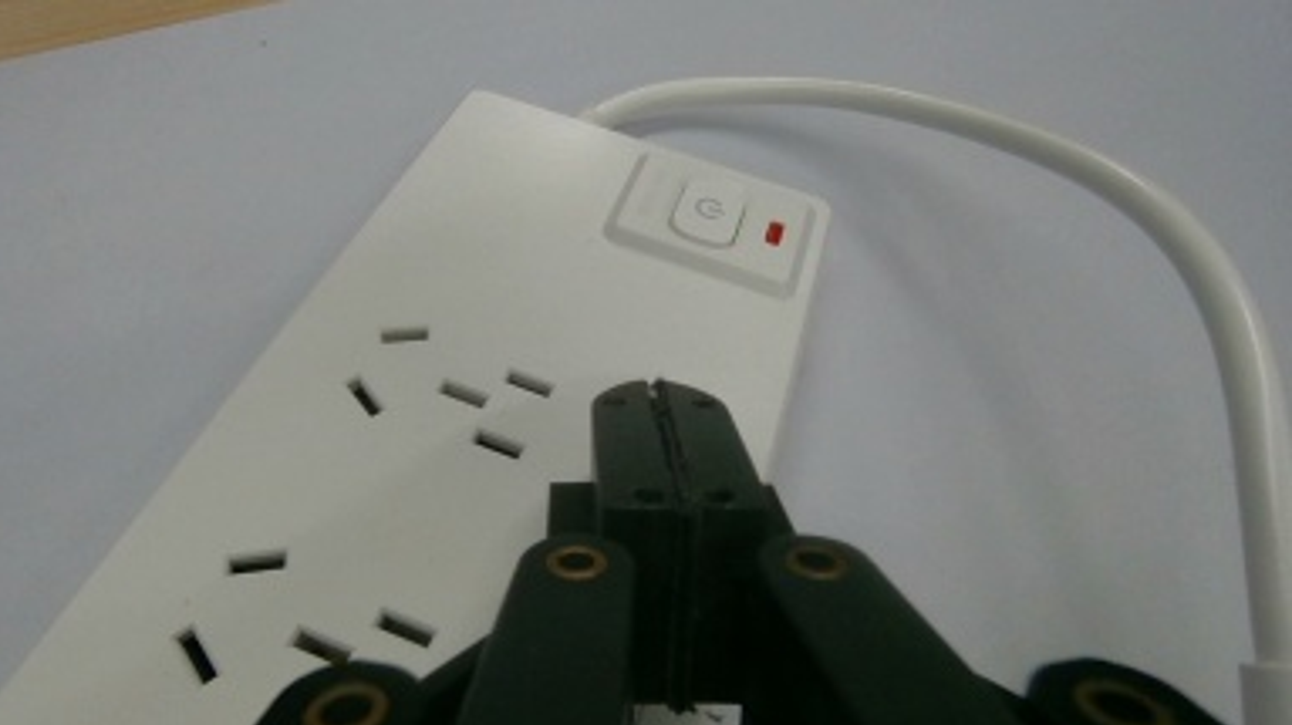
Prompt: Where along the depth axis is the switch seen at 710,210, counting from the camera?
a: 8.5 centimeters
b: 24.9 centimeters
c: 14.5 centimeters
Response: c: 14.5 centimeters

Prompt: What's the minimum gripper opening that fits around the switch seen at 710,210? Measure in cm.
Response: 1.3 centimeters

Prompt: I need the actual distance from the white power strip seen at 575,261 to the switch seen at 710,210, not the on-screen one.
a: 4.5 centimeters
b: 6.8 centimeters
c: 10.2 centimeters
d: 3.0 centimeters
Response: d: 3.0 centimeters

